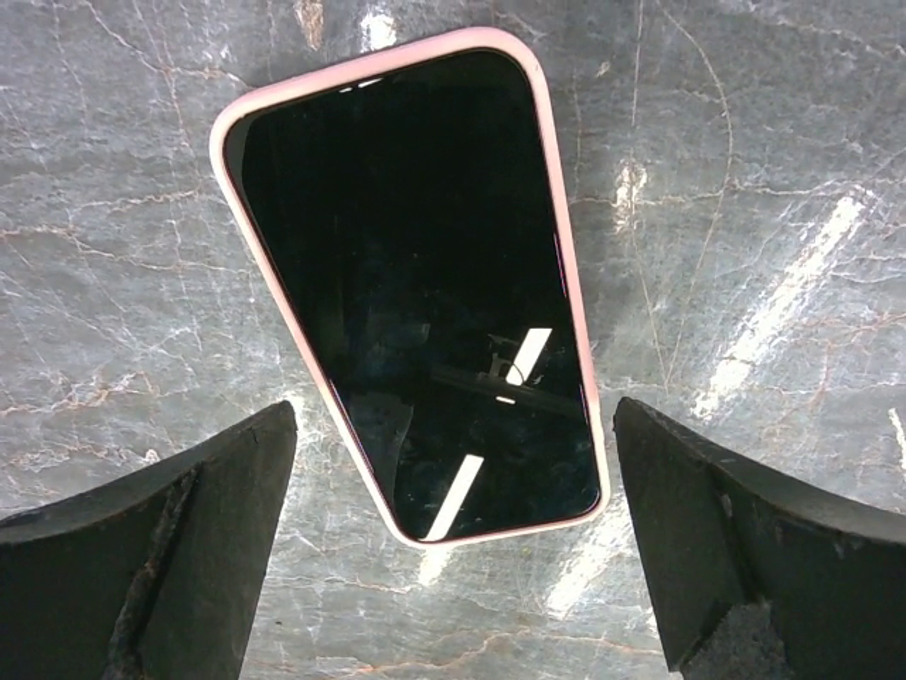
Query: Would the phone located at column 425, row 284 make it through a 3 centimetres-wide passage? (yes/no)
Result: no
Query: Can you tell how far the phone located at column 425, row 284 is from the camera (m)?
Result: 0.139 metres
